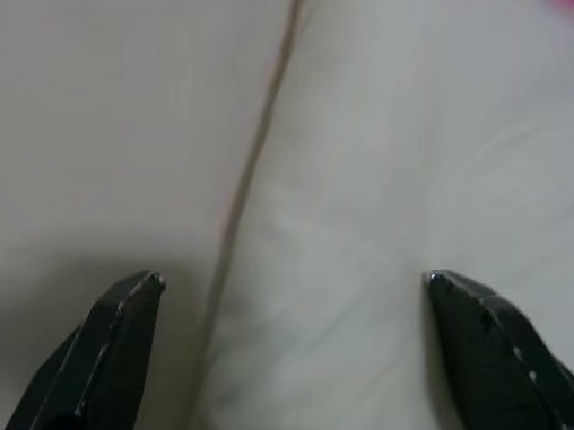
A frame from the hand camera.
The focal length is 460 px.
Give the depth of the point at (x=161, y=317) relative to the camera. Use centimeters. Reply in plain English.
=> From the viewpoint of this photo, the point at (x=161, y=317) is 10.9 centimeters away.
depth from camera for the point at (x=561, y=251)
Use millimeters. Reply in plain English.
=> The z-distance from the camera to the point at (x=561, y=251) is 126 millimeters.
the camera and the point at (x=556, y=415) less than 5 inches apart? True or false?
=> True
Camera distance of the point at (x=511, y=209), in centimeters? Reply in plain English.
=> From the lens, the point at (x=511, y=209) is about 12.5 centimeters away.
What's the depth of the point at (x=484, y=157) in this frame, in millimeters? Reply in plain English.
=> The z-distance from the camera to the point at (x=484, y=157) is 122 millimeters.
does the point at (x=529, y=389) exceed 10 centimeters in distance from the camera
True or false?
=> False
